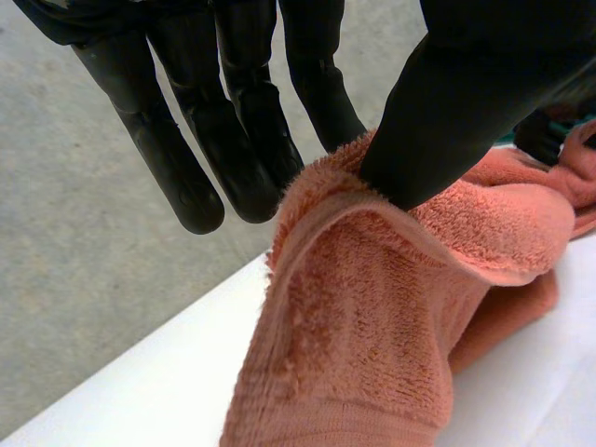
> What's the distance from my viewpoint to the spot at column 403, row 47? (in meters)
It's 0.861m away.
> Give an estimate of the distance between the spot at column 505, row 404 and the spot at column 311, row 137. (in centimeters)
Close to 60.6cm.
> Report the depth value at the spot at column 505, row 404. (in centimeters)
Depth: 24.4cm.
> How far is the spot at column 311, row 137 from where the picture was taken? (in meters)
Around 0.755m.
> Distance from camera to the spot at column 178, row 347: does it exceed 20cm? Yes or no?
Yes
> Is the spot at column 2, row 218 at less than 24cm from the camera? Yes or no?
No
